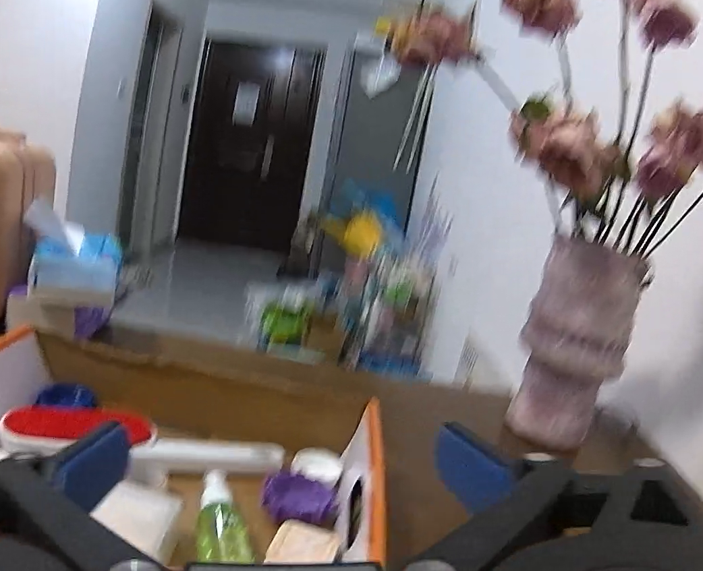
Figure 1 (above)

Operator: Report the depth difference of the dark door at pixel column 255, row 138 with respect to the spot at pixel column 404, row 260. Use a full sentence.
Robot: The dark door at pixel column 255, row 138 sits deeper in the scene than the spot at pixel column 404, row 260, by 7.5 feet.
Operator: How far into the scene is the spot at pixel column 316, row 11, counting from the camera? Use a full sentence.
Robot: The spot at pixel column 316, row 11 lies at roughly 13.8 feet from the camera.
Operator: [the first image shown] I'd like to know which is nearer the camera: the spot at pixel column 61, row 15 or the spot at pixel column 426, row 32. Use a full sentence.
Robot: The nearer to the camera, of the spot at pixel column 61, row 15 and the spot at pixel column 426, row 32, is the spot at pixel column 426, row 32.
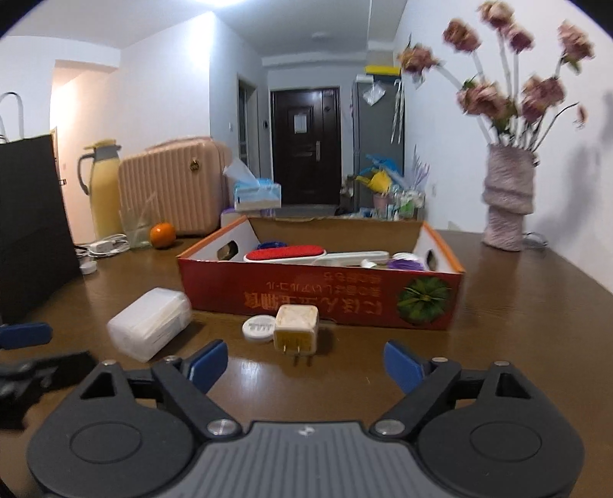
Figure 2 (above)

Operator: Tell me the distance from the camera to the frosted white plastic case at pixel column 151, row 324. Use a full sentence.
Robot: From the lens, the frosted white plastic case at pixel column 151, row 324 is about 0.8 feet away.
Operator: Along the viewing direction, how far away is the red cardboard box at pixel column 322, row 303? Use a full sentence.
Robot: The red cardboard box at pixel column 322, row 303 lies at roughly 1.0 feet from the camera.
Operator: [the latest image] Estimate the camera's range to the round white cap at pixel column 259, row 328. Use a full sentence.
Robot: The camera sees the round white cap at pixel column 259, row 328 at a depth of 0.9 feet.
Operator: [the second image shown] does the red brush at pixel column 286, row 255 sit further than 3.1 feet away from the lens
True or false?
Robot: false
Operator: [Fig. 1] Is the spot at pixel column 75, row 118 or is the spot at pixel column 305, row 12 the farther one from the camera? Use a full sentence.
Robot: Measured from the camera, the farther of the spot at pixel column 75, row 118 and the spot at pixel column 305, row 12 is the spot at pixel column 305, row 12.
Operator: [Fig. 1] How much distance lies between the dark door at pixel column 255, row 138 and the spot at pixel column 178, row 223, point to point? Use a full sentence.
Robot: The actual distance between the dark door at pixel column 255, row 138 and the spot at pixel column 178, row 223 is close to 3.6 feet.
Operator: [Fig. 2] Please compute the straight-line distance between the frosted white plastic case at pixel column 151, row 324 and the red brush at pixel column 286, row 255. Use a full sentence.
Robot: The direct distance between the frosted white plastic case at pixel column 151, row 324 and the red brush at pixel column 286, row 255 works out to 0.7 feet.
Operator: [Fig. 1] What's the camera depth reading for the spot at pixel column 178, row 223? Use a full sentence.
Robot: From where the picture was taken, the spot at pixel column 178, row 223 is about 15.1 feet away.
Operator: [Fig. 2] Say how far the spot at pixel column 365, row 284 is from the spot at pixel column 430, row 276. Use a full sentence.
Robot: As the crow flies, the spot at pixel column 365, row 284 to the spot at pixel column 430, row 276 is 0.2 feet.
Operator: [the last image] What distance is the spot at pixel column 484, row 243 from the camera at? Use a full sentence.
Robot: From where the picture was taken, the spot at pixel column 484, row 243 is about 1.9 feet away.
